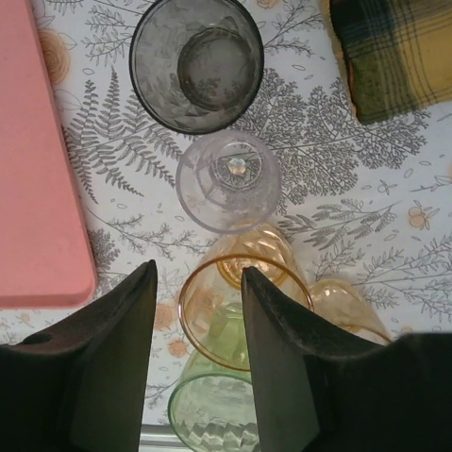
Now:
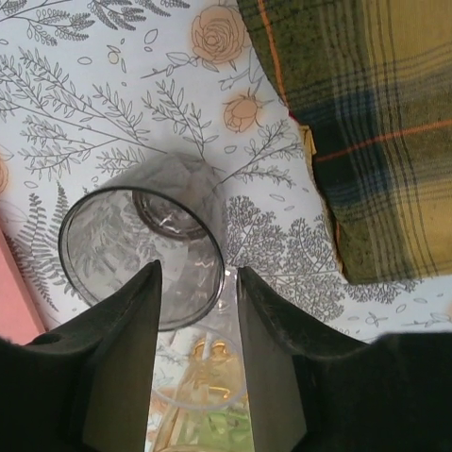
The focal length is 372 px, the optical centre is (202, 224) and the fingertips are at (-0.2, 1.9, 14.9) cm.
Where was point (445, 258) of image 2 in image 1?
[442, 87]
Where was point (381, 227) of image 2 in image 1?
[387, 61]
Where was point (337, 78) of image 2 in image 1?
out of view
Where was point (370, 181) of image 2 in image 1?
[376, 23]
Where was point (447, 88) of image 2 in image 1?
out of view
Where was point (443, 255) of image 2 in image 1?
[441, 85]
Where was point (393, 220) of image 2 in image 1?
[397, 56]
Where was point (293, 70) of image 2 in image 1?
out of view
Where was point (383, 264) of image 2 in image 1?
[391, 96]
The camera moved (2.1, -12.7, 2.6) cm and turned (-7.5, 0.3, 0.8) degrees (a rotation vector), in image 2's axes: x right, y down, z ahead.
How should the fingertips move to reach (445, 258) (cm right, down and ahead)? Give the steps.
Match in image 1: (442, 87)
Lens distortion: small
With the camera's turn undone = (442, 87) rotated by (7.5, -0.3, -0.8) degrees = (451, 26)
Parallax in y = 26 - 258 = -232 px
Pixels from centre = 26 - 224 = -198 px
Depth = (focal length * move down - pixels from centre * move ahead) / parallax = (372 * (-12.7) - (-198) * 2.6) / (-232) = (-4724.4 - (-514.8)) / (-232) = -4209.6 / (-232) = 18.1 cm
Right of the camera ~ 12.0 cm
Down from the camera ~ 1.6 cm
From the fingertips = (right, down, depth) - fingertips = (12.0, 1.6, 18.1) - (-0.2, 1.9, 14.9) = (12.2, -0.3, 3.2) cm
Between the fingers? no
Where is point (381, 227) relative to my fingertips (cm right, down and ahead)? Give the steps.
Match in image 1: (387, 61)
Lens distortion: small
With the camera's turn undone = (387, 61) rotated by (7.5, -0.3, -0.8) degrees = (395, -3)
Parallax in y = -3 - 227 = -230 px
Pixels from centre = -3 - 224 = -227 px
Depth = (focal length * move down - pixels from centre * move ahead) / parallax = (372 * (-12.7) - (-227) * 2.6) / (-230) = (-4724.4 - (-590.2)) / (-230) = -4134.2 / (-230) = 18.0 cm
Right of the camera = (x - centre x) * depth / focal length = (381 - 202) * 18.0 / 372 = 8.7 cm
Down from the camera = (y - centre y) * depth / focal length = (227 - 224) * 18.0 / 372 = 0.1 cm
From the fingertips = (right, down, depth) - fingertips = (8.7, 0.1, 18.0) - (-0.2, 1.9, 14.9) = (8.9, -1.8, 3.1) cm
Between the fingers? no
